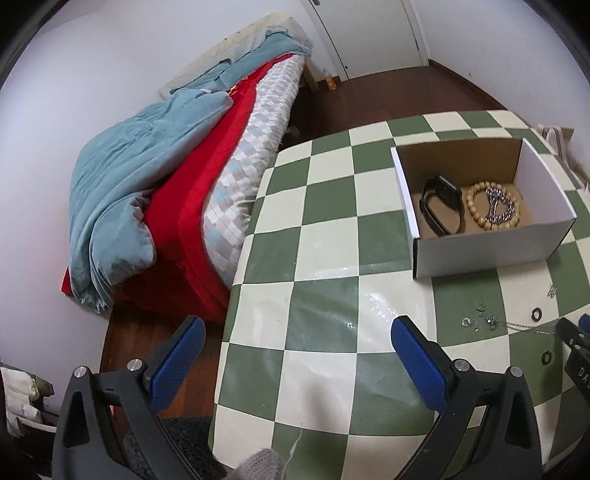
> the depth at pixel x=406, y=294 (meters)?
0.198 meters
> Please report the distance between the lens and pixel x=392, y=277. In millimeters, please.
213 millimeters
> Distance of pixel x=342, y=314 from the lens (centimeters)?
21.7 centimeters
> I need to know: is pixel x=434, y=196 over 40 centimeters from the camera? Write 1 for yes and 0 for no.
0
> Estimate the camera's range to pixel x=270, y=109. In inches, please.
25.5 inches
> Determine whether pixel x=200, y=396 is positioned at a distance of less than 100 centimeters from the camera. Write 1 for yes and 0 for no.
1
